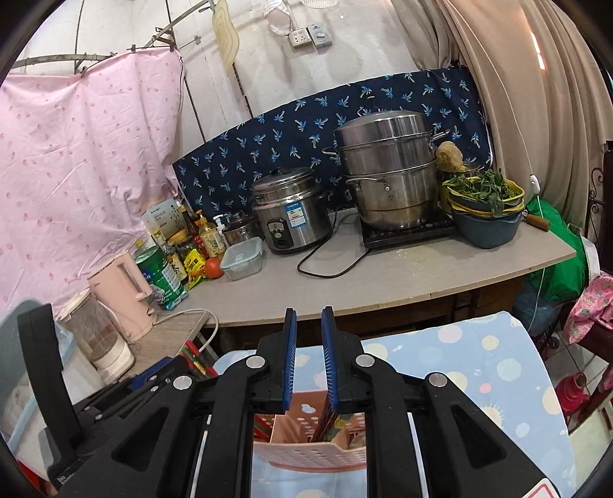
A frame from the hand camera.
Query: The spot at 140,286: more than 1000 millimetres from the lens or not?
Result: no
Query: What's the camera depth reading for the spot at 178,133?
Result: 984 millimetres
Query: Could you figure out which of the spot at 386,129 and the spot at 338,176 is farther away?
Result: the spot at 338,176
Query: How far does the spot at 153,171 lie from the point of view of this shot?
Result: 854 millimetres
